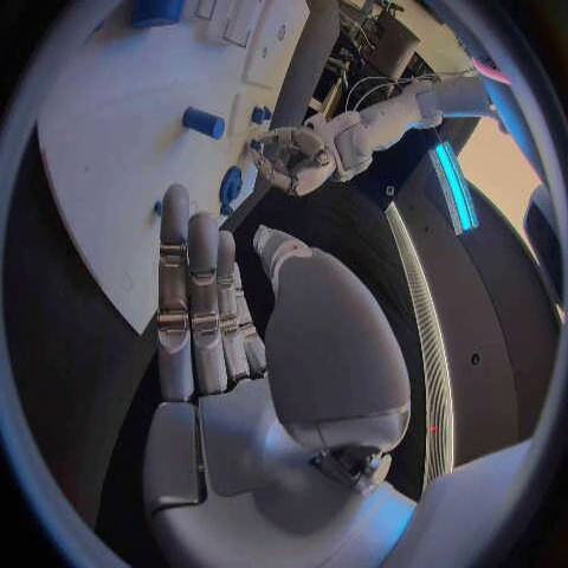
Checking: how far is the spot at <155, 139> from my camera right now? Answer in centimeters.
8.4cm.
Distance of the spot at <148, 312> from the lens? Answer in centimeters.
18.5cm.
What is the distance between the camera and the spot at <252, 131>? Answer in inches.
9.6in.
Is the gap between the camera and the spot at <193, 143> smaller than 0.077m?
No.
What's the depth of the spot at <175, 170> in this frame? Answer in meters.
0.125m.
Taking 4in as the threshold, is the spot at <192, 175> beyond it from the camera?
Yes.
